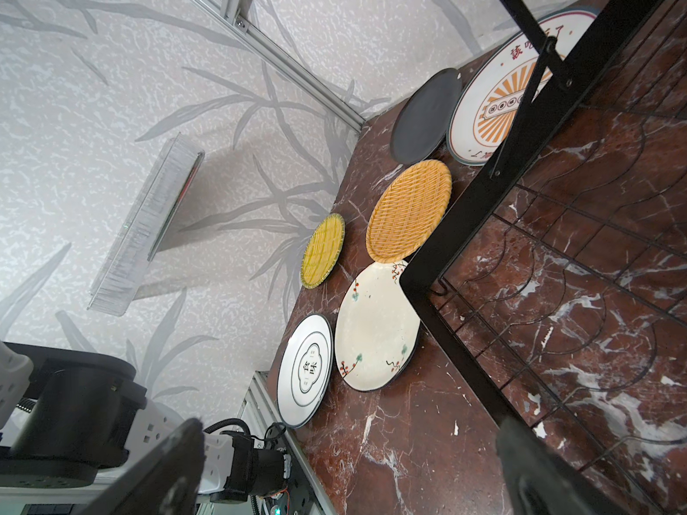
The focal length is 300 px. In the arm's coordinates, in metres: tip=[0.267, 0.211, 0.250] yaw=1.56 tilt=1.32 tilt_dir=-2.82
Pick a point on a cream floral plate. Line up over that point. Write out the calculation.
Cream floral plate: pixel (377, 328)
Going straight down, the gripper lands at: (610, 480)
Offset right in the image ≈ -0.215 m
Offset up in the image ≈ 0.202 m
Image right, in the arm's axes = (cos(yaw), sin(yaw)) = (cos(1.56), sin(1.56)) = (0.011, 1.000)
Image up, in the arm's axes = (-sin(yaw), cos(yaw)) = (-1.000, 0.011)
Move = offset right · image right + offset up · image up = -0.215 · (0.011, 1.000) + 0.202 · (-1.000, 0.011) = (-0.204, -0.213) m
Goal = tip + move = (0.267, 0.211) + (-0.204, -0.213) = (0.063, -0.002) m
Length of the move = √((-0.204)² + (-0.213)²) = 0.295 m
Already lined up (within 0.02 m)? 0.295 ≥ 0.02, so no
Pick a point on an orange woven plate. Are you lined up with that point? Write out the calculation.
Orange woven plate: pixel (408, 211)
Going straight down, the gripper lands at: (610, 480)
Offset right in the image ≈ -0.112 m
Offset up in the image ≈ 0.360 m
Image right, in the arm's axes = (cos(yaw), sin(yaw)) = (cos(1.56), sin(1.56)) = (0.011, 1.000)
Image up, in the arm's axes = (-sin(yaw), cos(yaw)) = (-1.000, 0.011)
Move = offset right · image right + offset up · image up = -0.112 · (0.011, 1.000) + 0.360 · (-1.000, 0.011) = (-0.361, -0.108) m
Goal = tip + move = (0.267, 0.211) + (-0.361, -0.108) = (-0.094, 0.103) m
Length of the move = √((-0.361)² + (-0.108)²) = 0.377 m
Lined up (within 0.02 m)? 0.377 ≥ 0.02, so no
